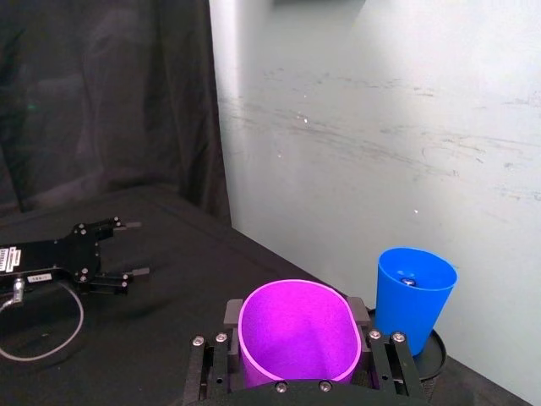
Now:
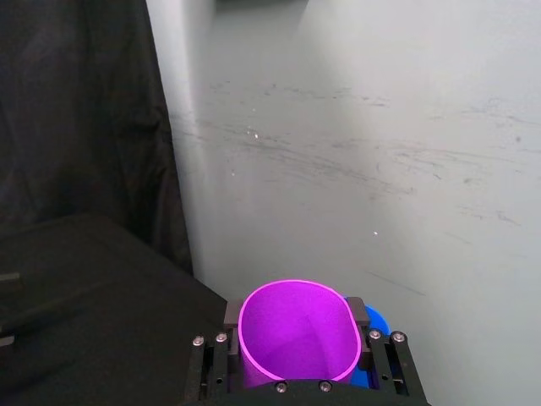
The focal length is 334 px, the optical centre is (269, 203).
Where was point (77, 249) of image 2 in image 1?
[149, 215]
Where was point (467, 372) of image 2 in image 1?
[494, 338]
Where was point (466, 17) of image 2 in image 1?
[519, 17]
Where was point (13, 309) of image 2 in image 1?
[112, 259]
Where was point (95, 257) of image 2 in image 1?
[167, 222]
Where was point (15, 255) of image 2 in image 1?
[98, 217]
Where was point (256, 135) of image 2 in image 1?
[306, 120]
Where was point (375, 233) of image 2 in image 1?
[416, 211]
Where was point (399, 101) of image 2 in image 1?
[448, 91]
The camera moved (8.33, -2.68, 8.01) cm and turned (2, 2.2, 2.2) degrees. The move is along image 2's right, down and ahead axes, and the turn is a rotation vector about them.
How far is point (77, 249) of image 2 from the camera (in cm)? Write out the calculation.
In image 1: (149, 215)
Lens distortion: small
With the camera's turn undone = (149, 215) rotated by (-2, -2.2, -2.2) degrees = (135, 232)
Shift in x = 135 - 77 = 58 px
Pixels from centre = 135 - 269 = -134 px
Depth = (focal length * move right - pixels from centre * move ahead) / shift = (334 * 8.33 - (-134) * 8.01) / 58 = (2782.22 - (-1073.34)) / 58 = 3855.56 / 58 = 66.5 cm
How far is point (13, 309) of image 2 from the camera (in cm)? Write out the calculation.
In image 1: (112, 259)
Lens distortion: small
With the camera's turn undone = (112, 259) rotated by (-2, -2.2, -2.2) degrees = (97, 279)
Shift in x = 97 - 13 = 84 px
Pixels from centre = 97 - 269 = -172 px
Depth = (focal length * move right - pixels from centre * move ahead) / shift = (334 * 8.33 - (-172) * 8.01) / 84 = (2782.22 - (-1377.72)) / 84 = 4159.94 / 84 = 49.5 cm
